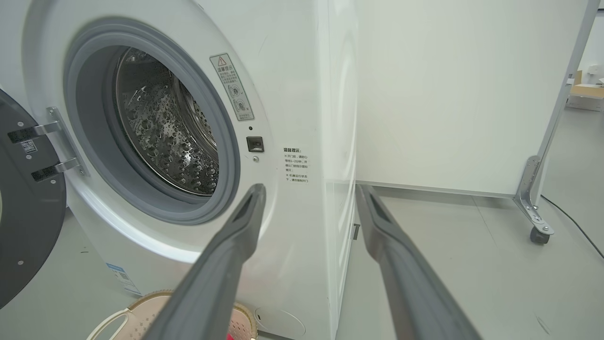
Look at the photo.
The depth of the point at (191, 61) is 0.286m.
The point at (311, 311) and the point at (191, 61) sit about 0.451m from each other.
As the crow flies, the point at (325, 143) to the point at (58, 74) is 0.449m.
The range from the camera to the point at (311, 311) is 0.436m.
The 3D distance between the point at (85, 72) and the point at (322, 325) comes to 0.605m.
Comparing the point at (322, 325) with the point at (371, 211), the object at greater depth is the point at (322, 325).
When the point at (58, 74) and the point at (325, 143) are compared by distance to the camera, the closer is the point at (325, 143).
